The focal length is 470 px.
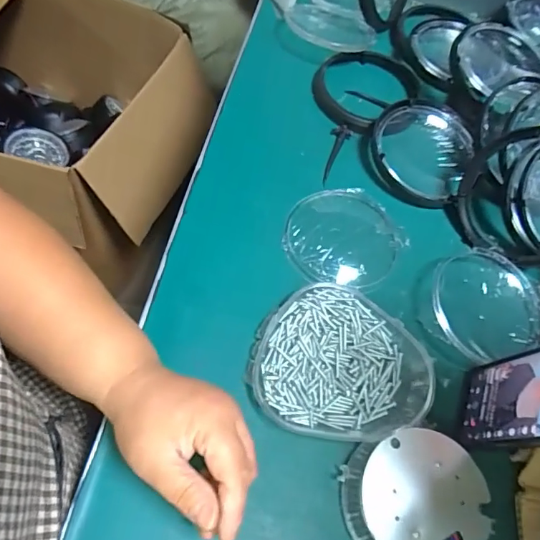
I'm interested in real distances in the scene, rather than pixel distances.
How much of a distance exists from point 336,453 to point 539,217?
14.51 inches

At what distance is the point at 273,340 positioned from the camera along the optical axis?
417 millimetres

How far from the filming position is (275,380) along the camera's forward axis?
1.319ft

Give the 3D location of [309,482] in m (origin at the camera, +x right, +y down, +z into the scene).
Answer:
(0.033, 0.172, 0.377)

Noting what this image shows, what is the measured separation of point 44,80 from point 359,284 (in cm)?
117.4

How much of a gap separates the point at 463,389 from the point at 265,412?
18.6 cm

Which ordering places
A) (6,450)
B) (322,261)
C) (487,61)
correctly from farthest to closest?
(487,61), (322,261), (6,450)

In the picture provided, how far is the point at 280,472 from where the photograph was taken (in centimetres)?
37.6

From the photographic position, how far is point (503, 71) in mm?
610

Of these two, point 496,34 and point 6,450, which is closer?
point 6,450

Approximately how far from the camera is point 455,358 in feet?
1.427

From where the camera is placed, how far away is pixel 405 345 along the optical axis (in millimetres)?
426

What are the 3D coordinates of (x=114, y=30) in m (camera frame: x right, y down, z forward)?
(-0.353, -0.548, 1.101)

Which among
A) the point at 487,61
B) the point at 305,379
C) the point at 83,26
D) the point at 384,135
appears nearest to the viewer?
the point at 305,379

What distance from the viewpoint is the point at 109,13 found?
107.0 cm

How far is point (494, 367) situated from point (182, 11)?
52.83 inches

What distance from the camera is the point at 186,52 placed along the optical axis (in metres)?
1.083

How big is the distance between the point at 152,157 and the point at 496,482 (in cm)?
108.5

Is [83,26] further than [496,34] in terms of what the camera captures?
Yes

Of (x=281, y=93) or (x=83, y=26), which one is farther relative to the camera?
(x=83, y=26)

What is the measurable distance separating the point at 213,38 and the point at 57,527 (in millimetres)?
1347

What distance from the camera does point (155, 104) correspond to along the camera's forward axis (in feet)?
3.805

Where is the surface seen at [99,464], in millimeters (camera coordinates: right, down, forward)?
(-134, 153, 370)
